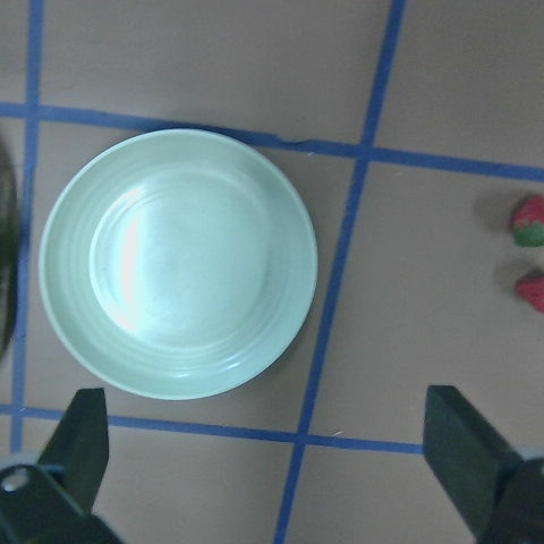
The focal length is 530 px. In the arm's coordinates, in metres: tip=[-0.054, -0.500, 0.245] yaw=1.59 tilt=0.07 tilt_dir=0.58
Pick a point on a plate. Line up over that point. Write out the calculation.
Plate: at (178, 261)
Where the gripper would land: (237, 237)
Error right in the picture ≈ -0.043 m
Error up in the picture ≈ -0.017 m
Picture right, in the arm's axes = (cos(yaw), sin(yaw)) = (cos(1.59), sin(1.59)) = (-0.019, 1.000)
Picture up, in the arm's axes = (-sin(yaw), cos(yaw)) = (-1.000, -0.019)
Move = error right * picture right + error up * picture up = -0.043 * (-0.019, 1.000) + (-0.017) * (-1.000, -0.019) = (0.018, -0.043) m
Target = tip + move = (-0.054, -0.500) + (0.018, -0.043) = (-0.036, -0.543) m
Length of the move = sqrt(0.018^2 + (-0.043)^2) = 0.047 m
Lined up before the move (within 0.02 m)? 0.047 >= 0.02, so no
